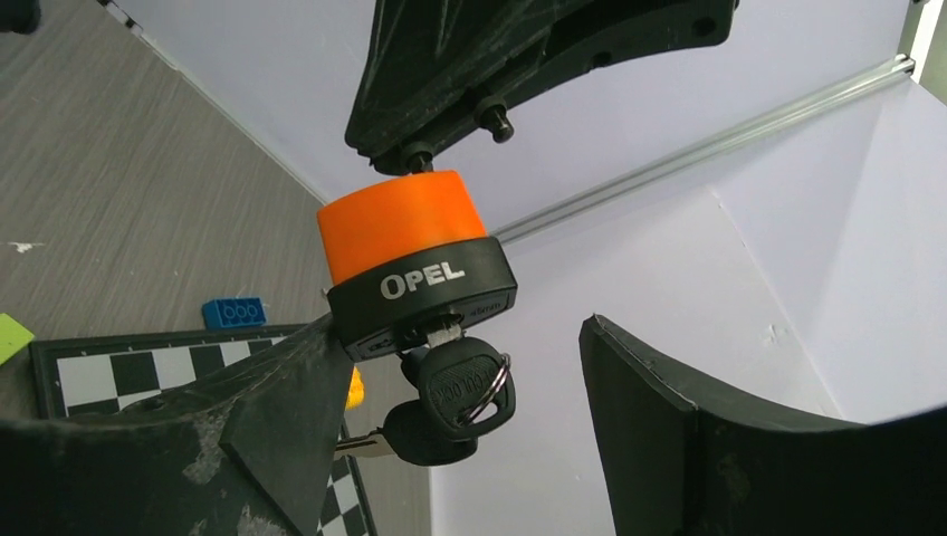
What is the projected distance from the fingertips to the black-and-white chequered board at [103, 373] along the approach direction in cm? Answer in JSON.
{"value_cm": 9.4}
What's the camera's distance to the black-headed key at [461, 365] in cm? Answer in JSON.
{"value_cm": 11.4}
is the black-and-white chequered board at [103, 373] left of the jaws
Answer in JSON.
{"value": true}
